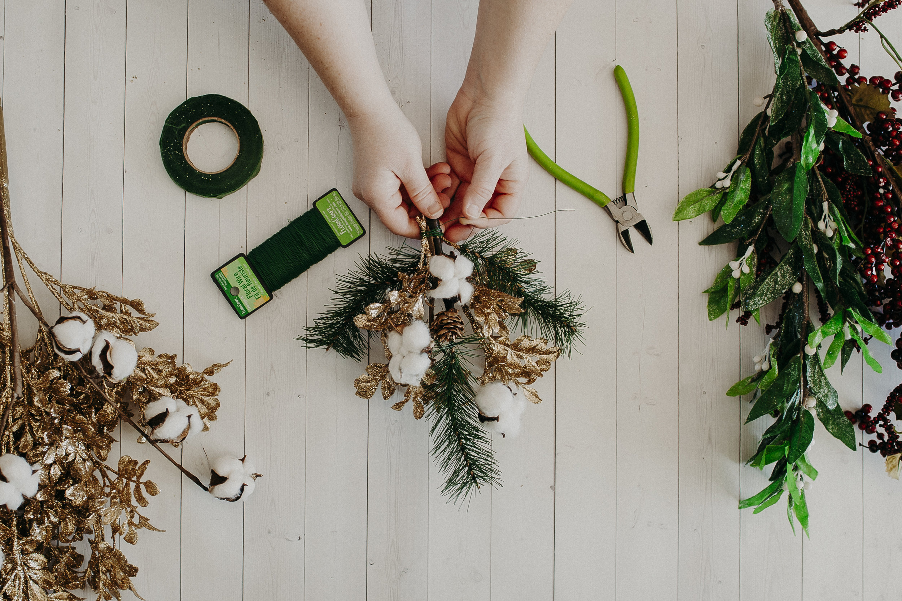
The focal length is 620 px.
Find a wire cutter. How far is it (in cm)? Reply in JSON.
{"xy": [597, 197], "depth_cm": 54.7}
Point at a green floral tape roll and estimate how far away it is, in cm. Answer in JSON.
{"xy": [198, 118], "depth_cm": 53.1}
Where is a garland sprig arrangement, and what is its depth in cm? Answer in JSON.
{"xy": [453, 341], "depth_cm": 48.2}
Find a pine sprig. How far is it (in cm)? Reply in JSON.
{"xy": [458, 427], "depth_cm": 49.4}
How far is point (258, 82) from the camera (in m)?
0.55
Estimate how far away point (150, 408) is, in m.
0.49
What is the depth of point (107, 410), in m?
0.50
